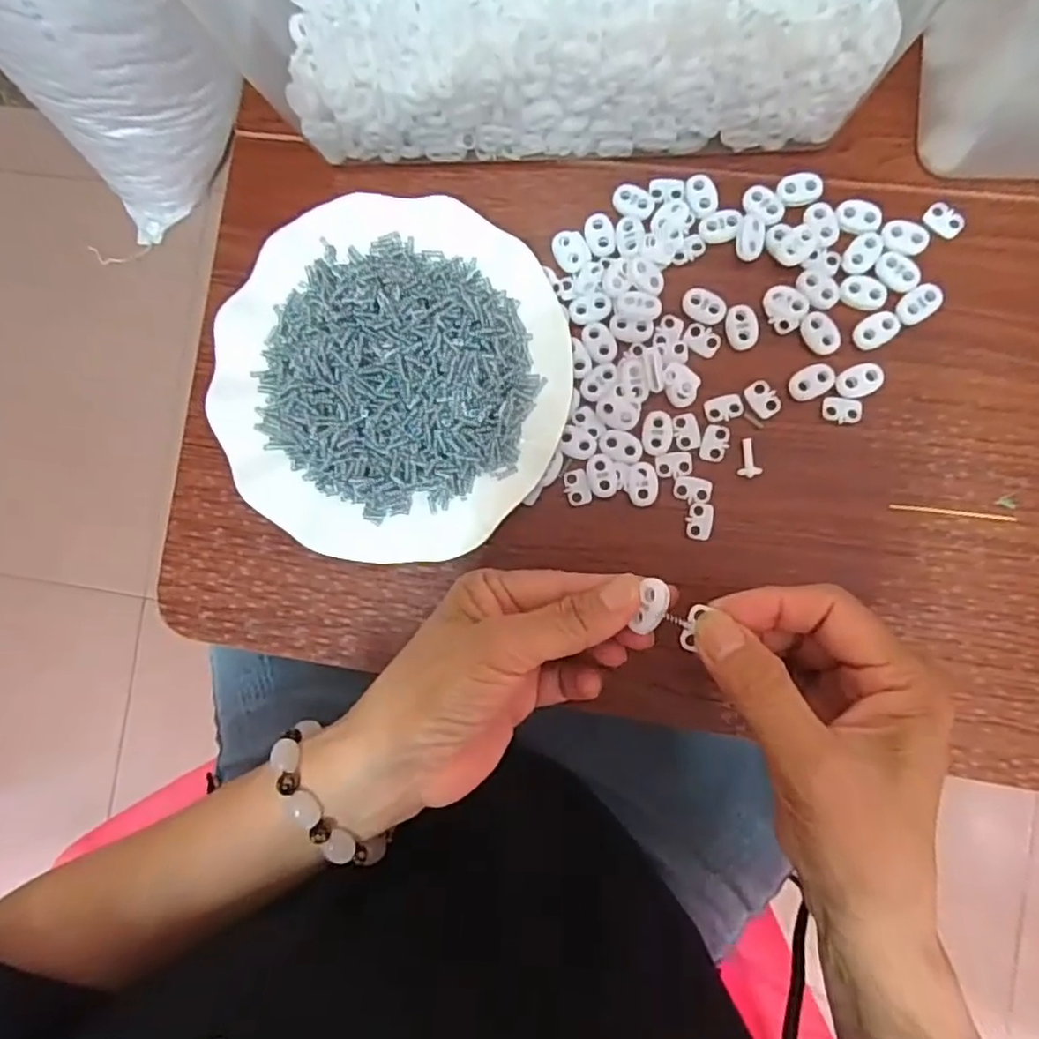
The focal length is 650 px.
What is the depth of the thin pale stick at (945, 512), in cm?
32.1
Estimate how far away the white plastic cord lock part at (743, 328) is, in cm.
33.2
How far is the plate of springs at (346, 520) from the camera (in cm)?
34.0
